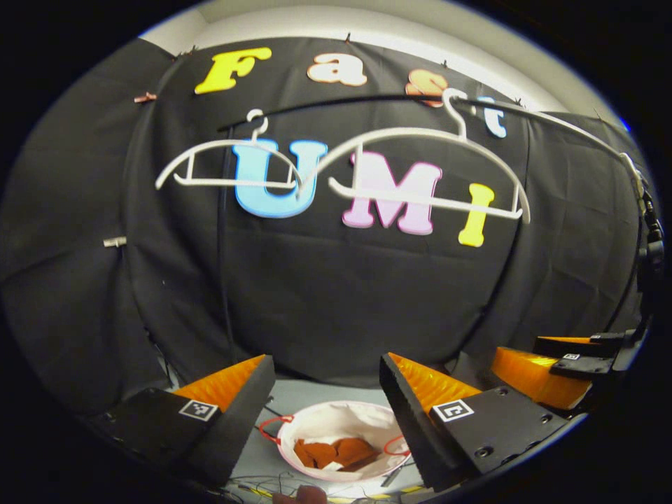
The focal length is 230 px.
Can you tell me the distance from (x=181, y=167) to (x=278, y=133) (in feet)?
1.263

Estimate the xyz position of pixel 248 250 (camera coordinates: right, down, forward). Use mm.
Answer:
(-311, -8, 751)

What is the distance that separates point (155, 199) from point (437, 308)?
51.19 inches

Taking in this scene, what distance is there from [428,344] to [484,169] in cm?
99.5

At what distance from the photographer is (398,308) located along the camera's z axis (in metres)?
0.887

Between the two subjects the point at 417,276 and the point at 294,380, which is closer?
the point at 417,276

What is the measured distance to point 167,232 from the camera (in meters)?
0.693

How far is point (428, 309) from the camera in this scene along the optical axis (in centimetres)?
91.3

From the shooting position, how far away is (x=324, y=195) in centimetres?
73.1

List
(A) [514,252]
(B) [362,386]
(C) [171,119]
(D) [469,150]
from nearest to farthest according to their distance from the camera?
(C) [171,119], (D) [469,150], (A) [514,252], (B) [362,386]

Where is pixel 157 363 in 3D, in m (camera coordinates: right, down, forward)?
(-0.925, 0.657, 0.737)

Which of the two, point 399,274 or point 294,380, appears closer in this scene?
point 399,274

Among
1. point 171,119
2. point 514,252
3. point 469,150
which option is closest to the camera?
point 171,119

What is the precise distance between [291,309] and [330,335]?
0.742 ft

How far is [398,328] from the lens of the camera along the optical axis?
92.5 centimetres

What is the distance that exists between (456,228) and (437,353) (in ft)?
2.585

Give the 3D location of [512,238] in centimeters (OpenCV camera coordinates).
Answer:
(90.3, -8.5, 88.5)

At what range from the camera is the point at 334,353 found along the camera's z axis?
94.8 cm

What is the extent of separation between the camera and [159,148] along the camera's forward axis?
572 mm

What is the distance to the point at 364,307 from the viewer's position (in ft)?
2.846

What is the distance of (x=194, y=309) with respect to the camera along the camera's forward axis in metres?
0.817

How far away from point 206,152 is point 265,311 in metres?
0.735
